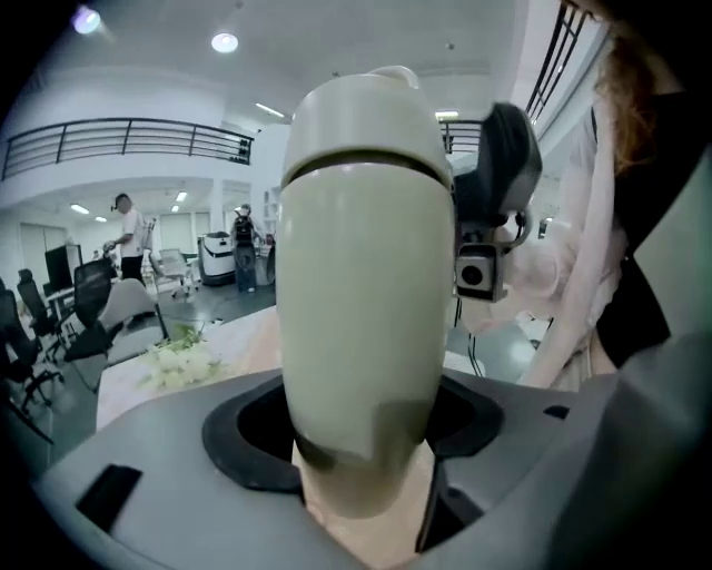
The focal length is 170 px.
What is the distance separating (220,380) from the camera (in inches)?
10.10

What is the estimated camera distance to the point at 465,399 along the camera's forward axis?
0.125m

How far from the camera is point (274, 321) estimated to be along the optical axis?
0.502 metres

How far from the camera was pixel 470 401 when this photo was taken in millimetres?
122

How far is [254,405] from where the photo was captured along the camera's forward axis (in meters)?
0.126

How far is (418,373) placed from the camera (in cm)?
12.7

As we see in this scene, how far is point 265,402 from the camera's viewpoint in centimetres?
13.1

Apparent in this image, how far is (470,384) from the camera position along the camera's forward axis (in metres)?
0.133

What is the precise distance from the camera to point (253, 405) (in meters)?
0.125
